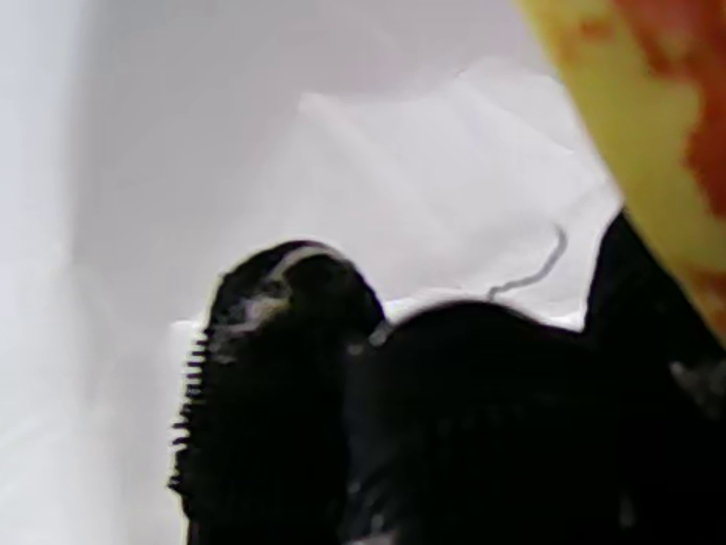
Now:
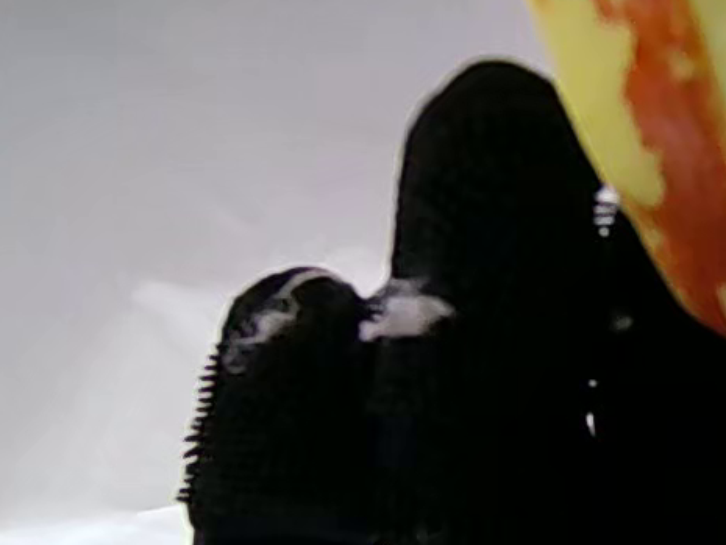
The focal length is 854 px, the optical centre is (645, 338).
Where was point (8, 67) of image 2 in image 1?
out of view
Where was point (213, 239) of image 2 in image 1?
[363, 52]
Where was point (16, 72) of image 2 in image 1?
out of view
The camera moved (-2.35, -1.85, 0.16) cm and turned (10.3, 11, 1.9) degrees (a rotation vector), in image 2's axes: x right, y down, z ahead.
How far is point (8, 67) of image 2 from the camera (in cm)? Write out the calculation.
Same point in image 1: out of view, so can't triangulate
Depth ~ 52.2 cm
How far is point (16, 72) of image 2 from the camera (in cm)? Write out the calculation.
Same point in image 1: out of view, so can't triangulate
Depth ~ 52.2 cm
